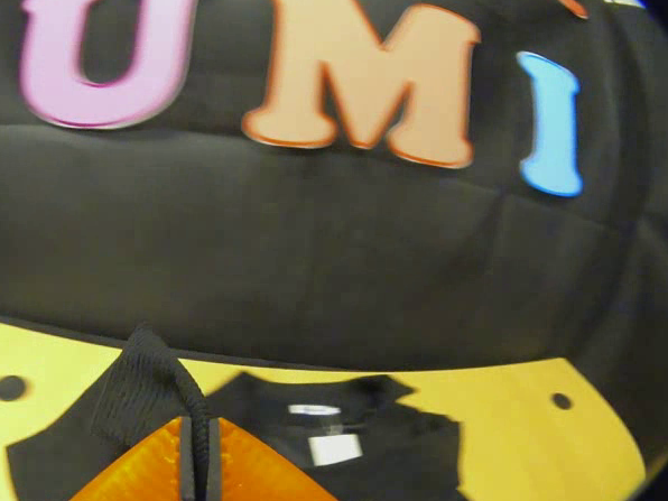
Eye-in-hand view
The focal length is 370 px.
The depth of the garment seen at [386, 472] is 29.5 cm.
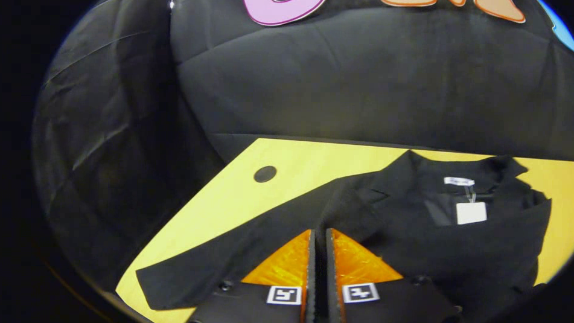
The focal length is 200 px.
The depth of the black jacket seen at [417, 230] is 19.5 cm.
